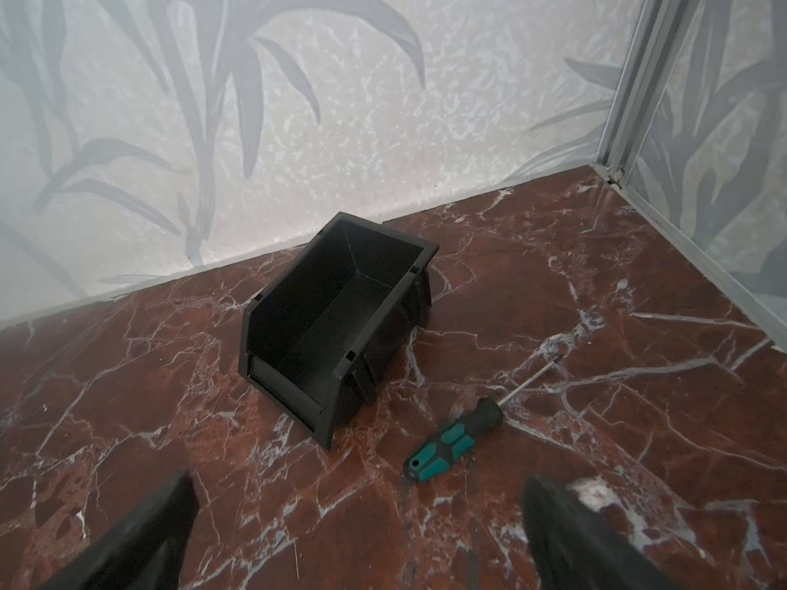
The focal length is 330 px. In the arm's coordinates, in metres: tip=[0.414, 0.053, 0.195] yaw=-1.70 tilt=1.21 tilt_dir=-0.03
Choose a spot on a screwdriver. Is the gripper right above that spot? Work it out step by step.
Screwdriver: pixel (447, 445)
Spot straight below the gripper: (419, 560)
Gap right in the image ≈ 0.030 m
Gap up in the image ≈ 0.060 m
Image right, in the arm's axes = (cos(yaw), sin(yaw)) = (cos(-1.70), sin(-1.70)) = (-0.129, -0.992)
Image up, in the arm's axes = (-sin(yaw), cos(yaw)) = (0.992, -0.129)
Move = gap right × image right + gap up × image up = 0.030 × (-0.129, -0.992) + 0.060 × (0.992, -0.129) = (0.056, -0.037) m
Target = tip + move = (0.414, 0.053) + (0.056, -0.037) = (0.470, 0.016) m
Length of the move = √(0.056² + (-0.037)²) = 0.067 m
Lined up (within 0.02 m)? 0.067 ≥ 0.02, so no
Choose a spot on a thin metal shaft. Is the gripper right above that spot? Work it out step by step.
Thin metal shaft: pixel (552, 363)
Spot straight below the gripper: (419, 560)
Gap right in the image ≈ 0.131 m
Gap up in the image ≈ 0.124 m
Image right, in the arm's axes = (cos(yaw), sin(yaw)) = (cos(-1.70), sin(-1.70)) = (-0.129, -0.992)
Image up, in the arm's axes = (-sin(yaw), cos(yaw)) = (0.992, -0.129)
Move = gap right × image right + gap up × image up = 0.131 × (-0.129, -0.992) + 0.124 × (0.992, -0.129) = (0.106, -0.146) m
Target = tip + move = (0.414, 0.053) + (0.106, -0.146) = (0.520, -0.093) m
Length of the move = √(0.106² + (-0.146)²) = 0.180 m
Lined up (within 0.02 m)? 0.180 ≥ 0.02, so no
